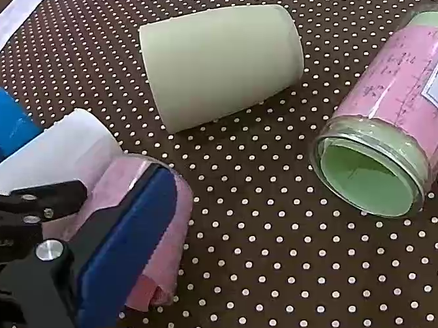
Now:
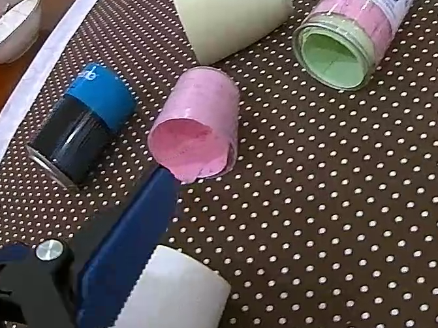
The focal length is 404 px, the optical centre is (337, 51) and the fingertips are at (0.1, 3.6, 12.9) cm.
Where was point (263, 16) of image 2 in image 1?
[261, 79]
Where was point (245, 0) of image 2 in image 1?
[240, 54]
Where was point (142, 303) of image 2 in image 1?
out of view
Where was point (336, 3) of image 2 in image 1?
[380, 101]
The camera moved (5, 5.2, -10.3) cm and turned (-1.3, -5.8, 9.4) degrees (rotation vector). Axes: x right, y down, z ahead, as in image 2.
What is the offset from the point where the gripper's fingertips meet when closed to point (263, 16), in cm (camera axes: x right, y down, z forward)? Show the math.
Match in image 1: (261, 79)
Lens distortion: small
With the camera's turn undone = (261, 79) rotated by (1.3, 5.8, -9.4) degrees = (307, 78)
Disparity in y = 78 - 16 = 62 px
Pixels from centre = 78 - 51 = 27 px
Depth = (focal length * move down - pixels from centre * move ahead) / disparity = (404 * 5.2 - 27 * (-10.3)) / 62 = (2100.8 - (-278.1)) / 62 = 2378.9 / 62 = 38.4 cm
Right of the camera ~ -7.2 cm
Down from the camera ~ -3.4 cm
From the fingertips = (right, down, depth) - fingertips = (-7.2, -3.4, 38.4) - (0.1, 3.6, 12.9) = (-7.3, -7.0, 25.5) cm
If I closed now, would that point be between the fingertips? no
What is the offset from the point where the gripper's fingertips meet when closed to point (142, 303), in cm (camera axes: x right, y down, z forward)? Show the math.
Match in image 1: out of view, so can't triangulate
Estimated depth ~ 16.1 cm
Right of the camera ~ -10.1 cm
Down from the camera ~ 13.1 cm
From the fingertips = (right, down, depth) - fingertips = (-10.1, 13.1, 16.1) - (0.1, 3.6, 12.9) = (-10.2, 9.5, 3.2) cm
If I closed now, would that point be between the fingertips? no
